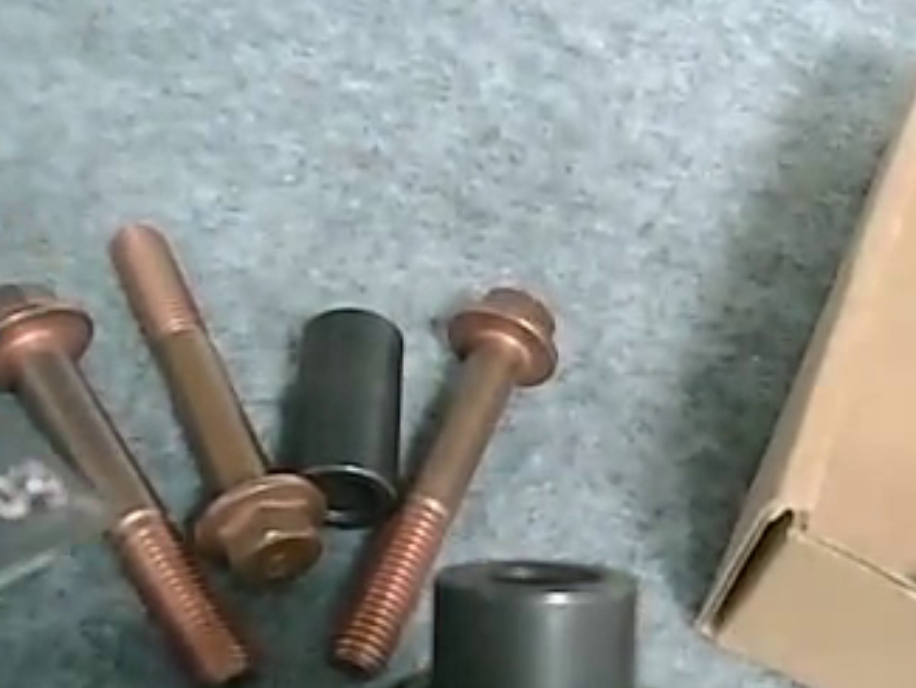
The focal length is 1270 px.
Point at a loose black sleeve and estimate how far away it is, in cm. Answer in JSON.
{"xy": [345, 404], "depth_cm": 20.2}
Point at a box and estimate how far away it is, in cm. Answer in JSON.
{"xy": [849, 618], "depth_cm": 18.8}
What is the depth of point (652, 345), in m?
0.242
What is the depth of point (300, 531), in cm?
18.9
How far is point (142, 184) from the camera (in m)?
0.233
